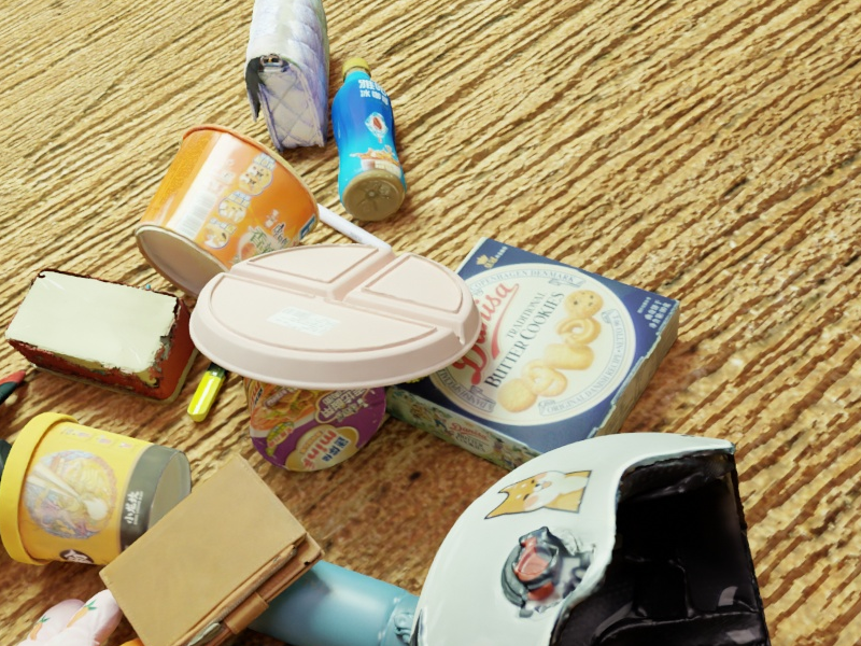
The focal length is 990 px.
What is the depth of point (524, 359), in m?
0.774
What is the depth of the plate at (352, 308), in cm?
77.5
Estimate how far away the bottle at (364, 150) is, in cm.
100.5
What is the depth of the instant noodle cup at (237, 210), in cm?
90.9
